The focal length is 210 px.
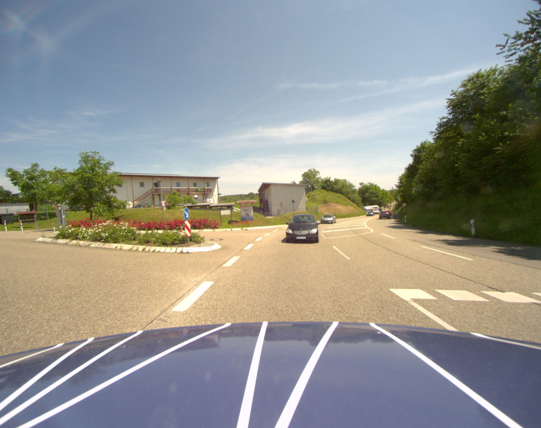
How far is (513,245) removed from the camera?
883cm

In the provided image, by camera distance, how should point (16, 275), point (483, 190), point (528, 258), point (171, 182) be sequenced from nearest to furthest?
1. point (16, 275)
2. point (528, 258)
3. point (483, 190)
4. point (171, 182)

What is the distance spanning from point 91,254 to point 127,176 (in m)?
38.2

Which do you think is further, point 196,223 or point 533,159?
point 196,223

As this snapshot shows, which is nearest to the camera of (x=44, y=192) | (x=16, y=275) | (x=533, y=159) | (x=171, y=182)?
(x=16, y=275)

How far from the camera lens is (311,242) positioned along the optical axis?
10.4 meters

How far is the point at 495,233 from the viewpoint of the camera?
1195cm

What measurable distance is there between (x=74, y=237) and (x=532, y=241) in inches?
905

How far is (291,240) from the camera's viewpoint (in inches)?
445

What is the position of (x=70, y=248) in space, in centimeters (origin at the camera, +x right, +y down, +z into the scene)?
(-1018, 174, 1029)

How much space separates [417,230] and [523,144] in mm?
7093

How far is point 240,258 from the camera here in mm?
8050

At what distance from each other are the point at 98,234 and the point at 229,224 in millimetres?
12529

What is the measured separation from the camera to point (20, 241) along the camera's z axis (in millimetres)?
12564

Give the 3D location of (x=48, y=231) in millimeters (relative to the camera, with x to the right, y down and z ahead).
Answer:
(-20755, 1644, 18855)

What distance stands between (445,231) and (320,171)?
65890mm

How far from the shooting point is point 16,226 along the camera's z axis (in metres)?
21.4

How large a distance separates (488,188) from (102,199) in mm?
33211

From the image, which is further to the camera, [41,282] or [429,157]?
[429,157]

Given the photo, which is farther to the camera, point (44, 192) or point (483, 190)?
point (44, 192)

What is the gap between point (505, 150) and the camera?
13.2 m

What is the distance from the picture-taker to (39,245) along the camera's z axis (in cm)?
1081

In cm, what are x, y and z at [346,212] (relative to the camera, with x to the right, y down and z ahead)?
(1858, -27, 5185)
